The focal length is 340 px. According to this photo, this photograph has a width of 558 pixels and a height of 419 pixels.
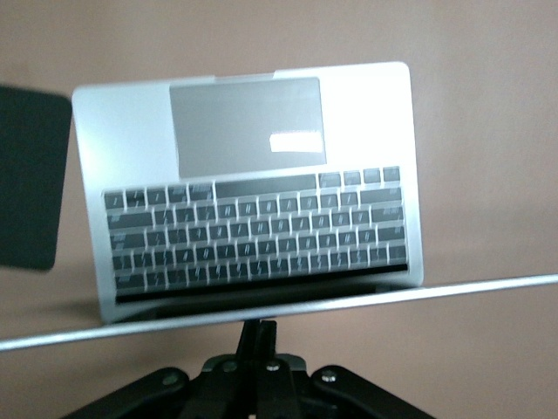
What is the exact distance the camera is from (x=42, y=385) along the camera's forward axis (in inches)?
12.26

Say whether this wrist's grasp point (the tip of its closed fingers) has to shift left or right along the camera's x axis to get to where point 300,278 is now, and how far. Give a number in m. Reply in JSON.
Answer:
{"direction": "right", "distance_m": 0.028}

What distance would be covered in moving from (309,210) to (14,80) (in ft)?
0.939

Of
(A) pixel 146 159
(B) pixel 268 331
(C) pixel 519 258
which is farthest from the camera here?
(C) pixel 519 258

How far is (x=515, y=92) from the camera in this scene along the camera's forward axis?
32.7cm

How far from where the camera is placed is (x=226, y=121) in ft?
1.004

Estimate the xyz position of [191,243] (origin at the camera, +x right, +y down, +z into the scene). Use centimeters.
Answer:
(-8.2, 2.8, 30.8)

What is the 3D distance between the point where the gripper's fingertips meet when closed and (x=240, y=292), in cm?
15.3

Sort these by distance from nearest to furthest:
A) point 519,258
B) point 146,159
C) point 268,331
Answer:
point 268,331, point 146,159, point 519,258

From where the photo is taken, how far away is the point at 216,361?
5.15 inches

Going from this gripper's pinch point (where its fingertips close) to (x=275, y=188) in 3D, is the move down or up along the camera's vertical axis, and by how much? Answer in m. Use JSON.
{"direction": "up", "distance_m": 0.085}

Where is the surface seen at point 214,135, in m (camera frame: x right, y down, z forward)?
(-0.060, -0.070, 0.306)

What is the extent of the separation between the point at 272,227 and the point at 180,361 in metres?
0.155

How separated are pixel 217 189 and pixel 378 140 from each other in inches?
6.18

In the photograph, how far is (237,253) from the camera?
312 millimetres

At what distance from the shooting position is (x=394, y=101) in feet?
1.037

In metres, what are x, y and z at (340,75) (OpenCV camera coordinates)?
(0.054, -0.128, 0.312)

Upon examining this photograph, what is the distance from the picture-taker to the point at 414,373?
1.099ft

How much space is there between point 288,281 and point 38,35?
31.2 centimetres

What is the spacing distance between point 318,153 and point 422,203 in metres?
0.113

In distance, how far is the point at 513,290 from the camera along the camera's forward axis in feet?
1.107

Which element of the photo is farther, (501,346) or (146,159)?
(501,346)

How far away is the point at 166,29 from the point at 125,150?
116mm

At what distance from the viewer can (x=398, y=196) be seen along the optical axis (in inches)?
12.60

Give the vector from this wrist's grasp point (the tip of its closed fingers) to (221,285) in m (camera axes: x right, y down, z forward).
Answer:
(-0.046, 0.004, 0.148)

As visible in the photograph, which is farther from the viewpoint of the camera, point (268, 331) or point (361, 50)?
point (361, 50)

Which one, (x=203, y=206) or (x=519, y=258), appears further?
(x=519, y=258)
